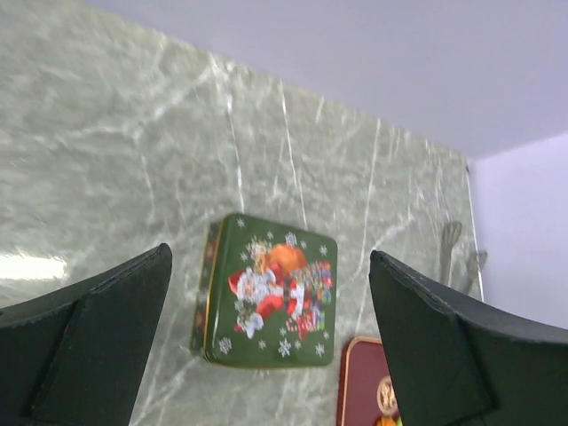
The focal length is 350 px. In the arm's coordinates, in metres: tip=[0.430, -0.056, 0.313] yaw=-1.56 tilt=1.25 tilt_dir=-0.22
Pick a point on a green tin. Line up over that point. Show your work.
Green tin: at (264, 312)
Where the gripper would land: (127, 292)
Offset right in the image ≈ 0.140 m
Offset up in the image ≈ -0.018 m
Image right, in the arm's axes = (cos(yaw), sin(yaw)) = (cos(-1.56), sin(-1.56)) = (0.011, -1.000)
Image up, in the arm's axes = (-sin(yaw), cos(yaw)) = (1.000, 0.011)
Move = offset right × image right + offset up × image up = 0.140 × (0.011, -1.000) + (-0.018) × (1.000, 0.011) = (-0.016, -0.140) m
New position = tip + move = (0.430, -0.056) + (-0.016, -0.140) = (0.414, -0.196) m
Distance to move = √((-0.016)² + (-0.140)²) = 0.141 m
Lined up to begin with (within 0.02 m)? 0.141 ≥ 0.02, so no
